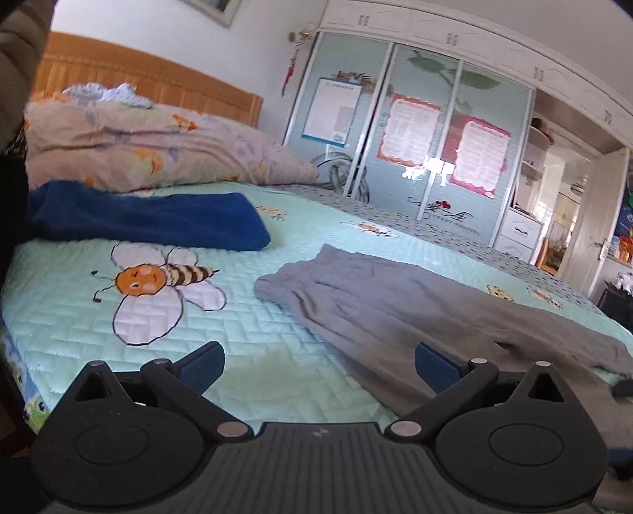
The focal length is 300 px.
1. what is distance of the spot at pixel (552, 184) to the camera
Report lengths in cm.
367.3 cm
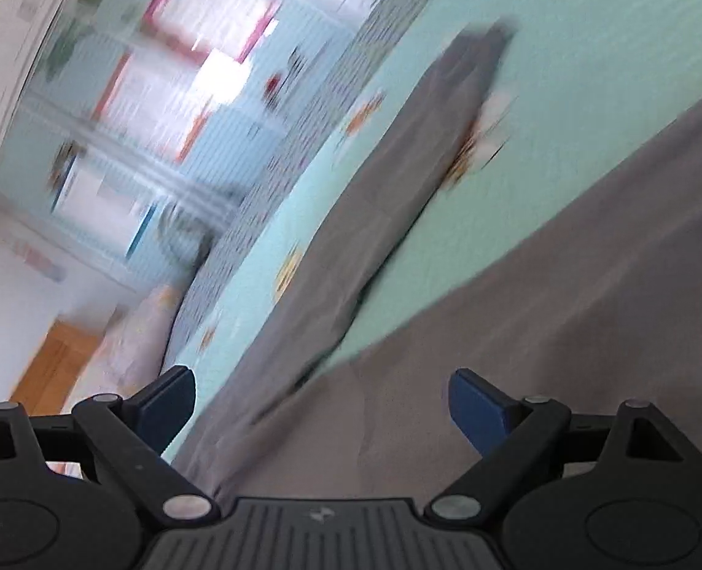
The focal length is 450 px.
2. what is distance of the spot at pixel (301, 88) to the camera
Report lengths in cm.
237.6 cm
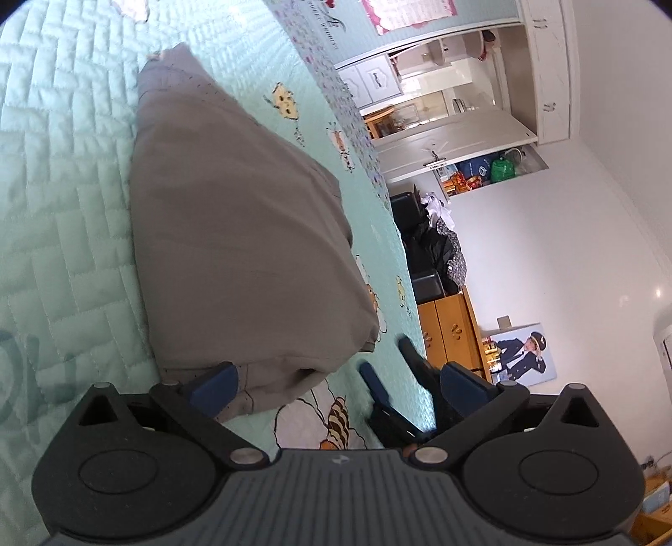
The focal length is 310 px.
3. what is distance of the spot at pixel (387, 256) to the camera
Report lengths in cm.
82.1 cm
